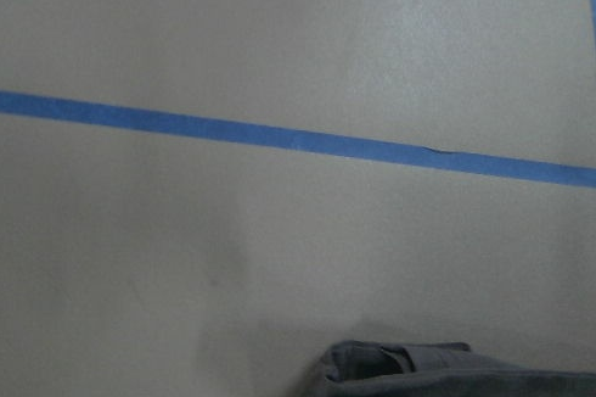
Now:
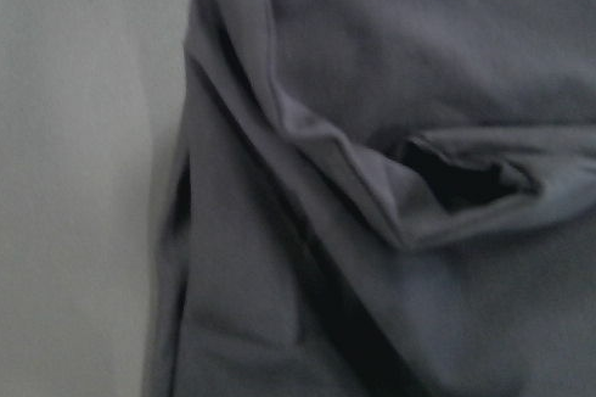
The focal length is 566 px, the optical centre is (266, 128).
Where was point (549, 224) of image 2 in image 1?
out of view
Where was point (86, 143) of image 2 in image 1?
[204, 392]
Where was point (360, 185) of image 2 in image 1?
out of view
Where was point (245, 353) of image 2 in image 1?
out of view
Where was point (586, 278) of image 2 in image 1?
out of view
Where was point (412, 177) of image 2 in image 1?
out of view
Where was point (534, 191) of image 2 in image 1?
out of view
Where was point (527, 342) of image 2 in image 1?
out of view
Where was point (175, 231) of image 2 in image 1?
out of view
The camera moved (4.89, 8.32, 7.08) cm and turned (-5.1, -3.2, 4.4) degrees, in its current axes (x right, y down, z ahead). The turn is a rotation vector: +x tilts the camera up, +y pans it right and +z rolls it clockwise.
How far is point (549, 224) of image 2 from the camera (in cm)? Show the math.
In image 1: out of view, so can't triangulate
Depth by eye: about 16.6 cm
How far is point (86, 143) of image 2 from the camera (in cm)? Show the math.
In image 1: (204, 392)
Lens distortion: small
Corrected for the turn = (204, 392) rotated by (5.1, 3.2, -4.4) degrees = (255, 335)
Disparity in y = 335 - 143 = 192 px
Pixels from centre = 335 - 128 = 207 px
Depth = (focal length * move down - pixels from centre * move ahead) / disparity = (566 * 8.32 - 207 * 7.08) / 192 = (4709.12 - 1465.56) / 192 = 3243.56 / 192 = 16.9 cm
